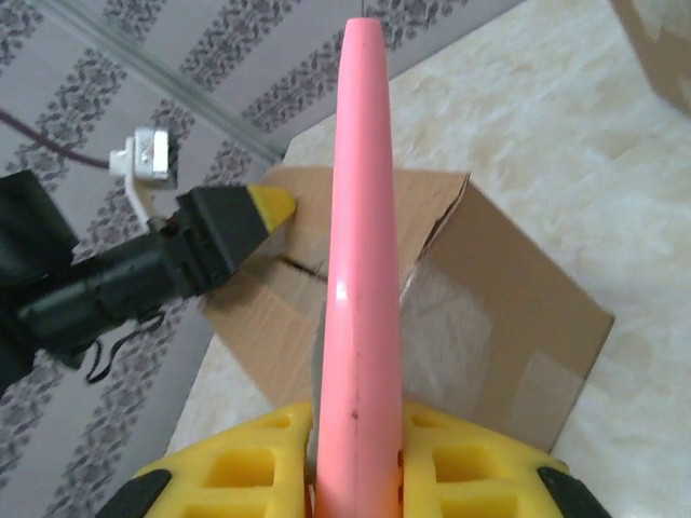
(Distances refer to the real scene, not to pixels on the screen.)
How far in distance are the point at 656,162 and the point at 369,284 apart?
31.1cm

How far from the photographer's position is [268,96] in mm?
773

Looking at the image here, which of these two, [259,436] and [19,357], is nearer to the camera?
[259,436]

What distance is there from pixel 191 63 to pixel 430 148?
504 millimetres

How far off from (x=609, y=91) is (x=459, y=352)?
0.290 meters

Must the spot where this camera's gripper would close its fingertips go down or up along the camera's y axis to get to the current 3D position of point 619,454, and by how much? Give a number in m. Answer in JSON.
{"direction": "down", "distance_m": 0.070}

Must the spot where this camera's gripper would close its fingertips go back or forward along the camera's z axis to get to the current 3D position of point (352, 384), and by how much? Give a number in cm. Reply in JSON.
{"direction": "back", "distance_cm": 2.8}

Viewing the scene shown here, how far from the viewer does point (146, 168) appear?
30.4cm

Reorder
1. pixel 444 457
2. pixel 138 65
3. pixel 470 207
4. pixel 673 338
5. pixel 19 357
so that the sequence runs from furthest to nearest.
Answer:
pixel 138 65 > pixel 19 357 > pixel 673 338 > pixel 470 207 > pixel 444 457

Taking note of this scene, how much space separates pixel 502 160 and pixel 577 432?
247mm

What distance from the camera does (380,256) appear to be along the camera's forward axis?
73 mm

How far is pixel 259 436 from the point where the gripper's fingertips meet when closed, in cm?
2.5

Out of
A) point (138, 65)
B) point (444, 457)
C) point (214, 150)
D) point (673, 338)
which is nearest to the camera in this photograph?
point (444, 457)

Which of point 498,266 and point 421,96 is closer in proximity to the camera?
point 498,266

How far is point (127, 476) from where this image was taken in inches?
27.27

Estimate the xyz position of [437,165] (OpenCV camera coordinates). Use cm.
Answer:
(10.2, -10.8, 46.9)

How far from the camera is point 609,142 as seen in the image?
1.058 feet

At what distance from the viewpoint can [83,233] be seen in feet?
2.259

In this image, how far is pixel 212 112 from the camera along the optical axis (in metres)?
0.830

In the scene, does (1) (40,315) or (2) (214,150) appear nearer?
(1) (40,315)

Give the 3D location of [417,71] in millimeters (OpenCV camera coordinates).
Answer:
(101, -272, 599)

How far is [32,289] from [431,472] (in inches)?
12.58

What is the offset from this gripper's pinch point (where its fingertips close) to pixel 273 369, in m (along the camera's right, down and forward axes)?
(-0.038, 0.019, 0.126)

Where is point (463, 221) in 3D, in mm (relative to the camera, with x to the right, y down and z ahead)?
(50, -18, 180)

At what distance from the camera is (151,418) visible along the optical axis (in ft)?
2.377

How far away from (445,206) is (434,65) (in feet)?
1.548

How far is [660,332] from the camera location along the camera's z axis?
0.243m
